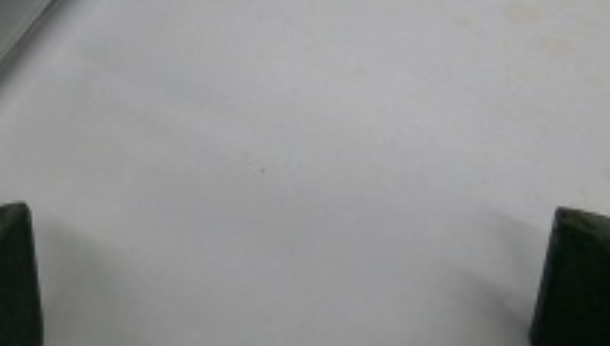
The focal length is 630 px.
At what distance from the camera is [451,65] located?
13.5cm

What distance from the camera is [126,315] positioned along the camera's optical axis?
0.100m

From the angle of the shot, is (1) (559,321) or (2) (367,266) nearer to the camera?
(1) (559,321)

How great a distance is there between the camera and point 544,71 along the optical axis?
0.137m

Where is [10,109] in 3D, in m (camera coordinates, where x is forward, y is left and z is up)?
(0.117, 0.057, 0.012)

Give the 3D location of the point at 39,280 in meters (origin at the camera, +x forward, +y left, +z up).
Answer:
(0.098, 0.043, -0.018)

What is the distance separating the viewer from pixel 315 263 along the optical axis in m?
0.109

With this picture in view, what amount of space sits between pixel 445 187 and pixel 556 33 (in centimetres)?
4.8

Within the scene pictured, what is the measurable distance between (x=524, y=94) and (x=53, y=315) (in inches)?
3.90

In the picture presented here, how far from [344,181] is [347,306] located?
2.4 cm

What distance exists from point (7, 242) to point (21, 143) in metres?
0.041

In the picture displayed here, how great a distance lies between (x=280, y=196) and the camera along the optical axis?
0.375ft

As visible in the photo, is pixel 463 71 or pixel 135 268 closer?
pixel 135 268

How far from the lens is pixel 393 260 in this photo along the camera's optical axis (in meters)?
0.111

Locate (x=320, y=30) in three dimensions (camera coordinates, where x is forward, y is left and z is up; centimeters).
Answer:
(13.6, -0.3, 3.0)

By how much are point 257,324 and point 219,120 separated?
0.041m

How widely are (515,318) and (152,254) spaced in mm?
62

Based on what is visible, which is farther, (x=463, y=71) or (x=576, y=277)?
(x=463, y=71)

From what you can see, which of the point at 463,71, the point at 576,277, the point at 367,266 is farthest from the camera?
the point at 463,71

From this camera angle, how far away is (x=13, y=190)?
0.109 metres

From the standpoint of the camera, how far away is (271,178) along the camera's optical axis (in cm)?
11.6

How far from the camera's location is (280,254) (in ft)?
0.356

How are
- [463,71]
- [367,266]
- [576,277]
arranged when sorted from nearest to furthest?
1. [576,277]
2. [367,266]
3. [463,71]
